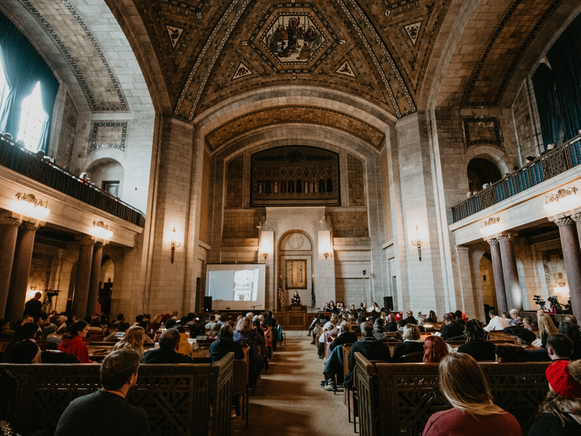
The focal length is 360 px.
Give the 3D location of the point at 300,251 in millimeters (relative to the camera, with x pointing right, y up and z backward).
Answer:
(516, -1638, -17400)

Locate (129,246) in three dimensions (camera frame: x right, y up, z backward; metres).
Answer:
(-5.09, -0.90, -11.46)

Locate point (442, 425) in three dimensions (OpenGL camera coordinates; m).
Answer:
(0.64, -0.86, -1.46)

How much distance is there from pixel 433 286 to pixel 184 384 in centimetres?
1031

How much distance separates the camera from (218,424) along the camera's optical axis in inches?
116

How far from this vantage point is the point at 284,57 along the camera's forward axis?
13655 mm

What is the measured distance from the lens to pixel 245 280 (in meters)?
15.3

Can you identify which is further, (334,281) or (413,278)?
(334,281)

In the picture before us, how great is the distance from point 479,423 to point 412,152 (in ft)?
40.3

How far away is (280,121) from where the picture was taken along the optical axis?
17307mm

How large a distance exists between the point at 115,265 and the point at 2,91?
572cm

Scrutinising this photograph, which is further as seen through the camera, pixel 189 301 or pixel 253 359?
pixel 189 301

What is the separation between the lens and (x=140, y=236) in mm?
11841

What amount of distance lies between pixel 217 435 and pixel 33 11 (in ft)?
40.2

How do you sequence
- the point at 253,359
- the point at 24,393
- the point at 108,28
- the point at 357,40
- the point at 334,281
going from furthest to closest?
1. the point at 334,281
2. the point at 357,40
3. the point at 108,28
4. the point at 253,359
5. the point at 24,393

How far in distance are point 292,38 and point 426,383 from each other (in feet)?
42.8

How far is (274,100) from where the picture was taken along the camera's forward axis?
14.8 metres

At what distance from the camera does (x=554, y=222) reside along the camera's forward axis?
726 cm

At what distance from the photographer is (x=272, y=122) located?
17.3 meters

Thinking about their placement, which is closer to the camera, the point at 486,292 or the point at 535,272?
the point at 535,272

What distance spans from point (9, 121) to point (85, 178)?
2.76m

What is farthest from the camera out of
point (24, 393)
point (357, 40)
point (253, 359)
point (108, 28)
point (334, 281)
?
point (334, 281)

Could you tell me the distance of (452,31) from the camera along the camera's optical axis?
1085 cm
